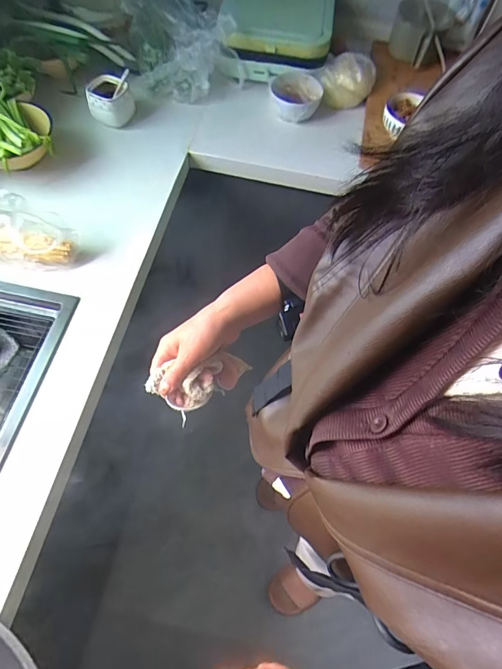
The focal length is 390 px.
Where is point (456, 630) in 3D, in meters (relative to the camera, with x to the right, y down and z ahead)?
(0.094, 0.136, 0.181)

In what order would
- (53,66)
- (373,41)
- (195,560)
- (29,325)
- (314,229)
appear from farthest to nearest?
1. (195,560)
2. (373,41)
3. (53,66)
4. (29,325)
5. (314,229)

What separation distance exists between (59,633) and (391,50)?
5.635 ft

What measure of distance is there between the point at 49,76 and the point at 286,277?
3.083 ft

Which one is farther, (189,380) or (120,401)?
(120,401)

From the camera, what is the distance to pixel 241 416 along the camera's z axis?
1.308m

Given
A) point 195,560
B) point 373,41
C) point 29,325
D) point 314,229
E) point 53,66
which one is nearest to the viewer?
point 314,229

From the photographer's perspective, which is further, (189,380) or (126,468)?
(126,468)

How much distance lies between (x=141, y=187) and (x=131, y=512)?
0.935 meters

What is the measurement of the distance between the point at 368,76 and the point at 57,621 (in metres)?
1.576

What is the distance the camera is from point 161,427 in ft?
4.014

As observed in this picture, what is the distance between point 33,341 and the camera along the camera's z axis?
80.5 centimetres

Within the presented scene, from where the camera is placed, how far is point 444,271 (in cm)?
18.9

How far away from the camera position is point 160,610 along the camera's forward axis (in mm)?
1116

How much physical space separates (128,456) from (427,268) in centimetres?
116.5

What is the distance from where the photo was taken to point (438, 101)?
0.238 meters

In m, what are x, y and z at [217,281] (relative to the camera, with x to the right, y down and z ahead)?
(-0.088, -0.138, 1.023)

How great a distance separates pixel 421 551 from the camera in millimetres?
187

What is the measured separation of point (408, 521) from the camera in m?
0.189

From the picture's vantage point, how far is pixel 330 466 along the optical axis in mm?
265

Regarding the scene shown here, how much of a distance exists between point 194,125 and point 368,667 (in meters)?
1.533

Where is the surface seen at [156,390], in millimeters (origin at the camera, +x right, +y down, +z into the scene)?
(-119, 71, 493)

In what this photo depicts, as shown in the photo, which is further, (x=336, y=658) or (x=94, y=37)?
(x=336, y=658)
